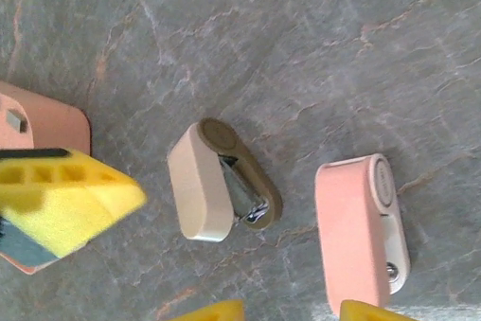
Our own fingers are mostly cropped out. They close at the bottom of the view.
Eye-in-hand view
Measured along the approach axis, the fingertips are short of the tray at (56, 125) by 168 mm.
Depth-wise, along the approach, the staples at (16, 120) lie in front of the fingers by 235 mm.
